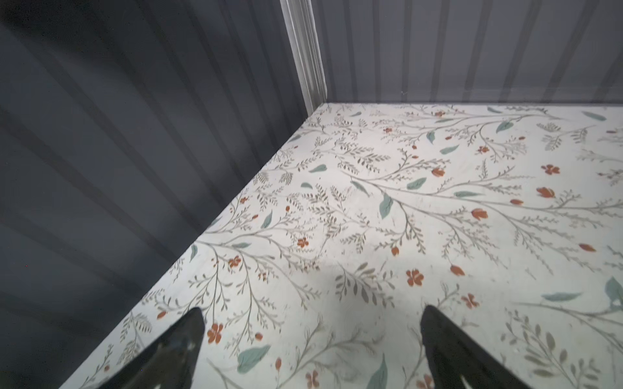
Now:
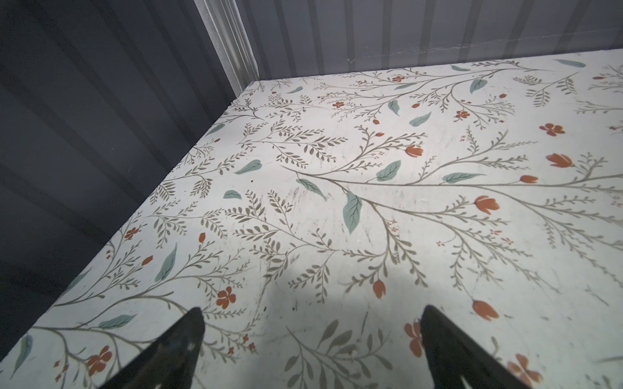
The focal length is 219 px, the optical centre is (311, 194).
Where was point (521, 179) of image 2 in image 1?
[510, 201]
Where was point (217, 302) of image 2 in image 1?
[297, 244]
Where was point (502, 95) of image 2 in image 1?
[521, 138]
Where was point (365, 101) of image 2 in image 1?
[409, 129]
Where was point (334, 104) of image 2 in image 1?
[384, 129]
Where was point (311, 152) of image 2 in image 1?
[362, 163]
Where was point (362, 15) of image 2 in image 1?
[417, 60]
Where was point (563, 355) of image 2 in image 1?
[495, 297]
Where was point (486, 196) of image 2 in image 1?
[481, 209]
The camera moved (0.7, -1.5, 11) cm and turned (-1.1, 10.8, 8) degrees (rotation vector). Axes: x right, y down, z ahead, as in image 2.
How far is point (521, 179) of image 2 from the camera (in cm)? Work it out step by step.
Same point in image 1: (510, 201)
Lens distortion: small
With the camera's turn undone = (510, 201) rotated by (1.1, -10.8, -8) degrees = (444, 175)
Parallax in x = 444 − 521 = -77 px
Pixels from centre = 444 − 311 = 133 px
Depth = (focal length × move right − pixels from centre × move ahead) ÷ parallax = (219 × 0.7 − 133 × 11) ÷ (-77) = (153.3 − 1463) ÷ (-77) = -1309.7 ÷ (-77) = 17.0 cm
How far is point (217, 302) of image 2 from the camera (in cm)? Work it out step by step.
Same point in image 1: (297, 244)
Lens distortion: small, but non-square pixels can throw off triangulation
Depth by eye ≈ 15.7 cm
